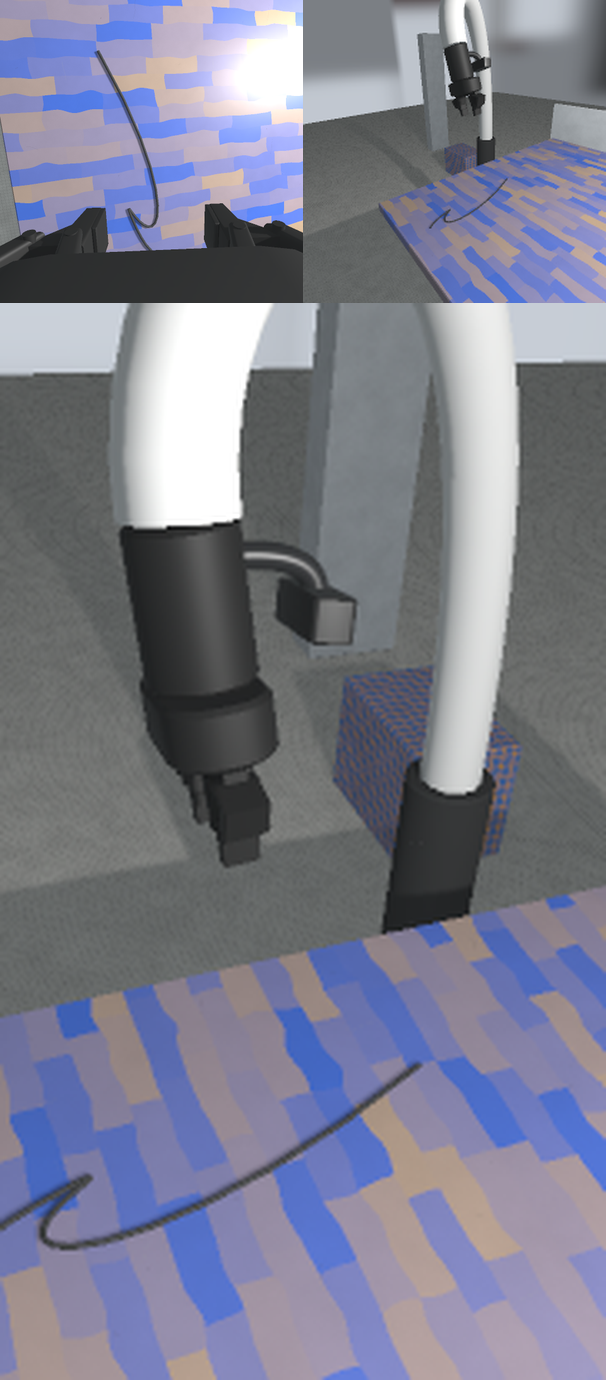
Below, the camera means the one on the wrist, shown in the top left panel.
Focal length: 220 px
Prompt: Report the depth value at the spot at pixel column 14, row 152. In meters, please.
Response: Its depth is about 0.324 meters.

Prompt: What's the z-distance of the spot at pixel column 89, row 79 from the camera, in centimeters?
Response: Maybe 33.4 centimeters.

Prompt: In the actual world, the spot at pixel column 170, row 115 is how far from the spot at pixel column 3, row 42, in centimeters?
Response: Somewhere around 25.3 centimeters.

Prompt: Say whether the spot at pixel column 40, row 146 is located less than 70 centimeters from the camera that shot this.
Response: Yes

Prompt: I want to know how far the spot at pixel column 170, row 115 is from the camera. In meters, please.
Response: 0.365 meters, roughly.

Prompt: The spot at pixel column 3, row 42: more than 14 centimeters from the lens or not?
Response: Yes

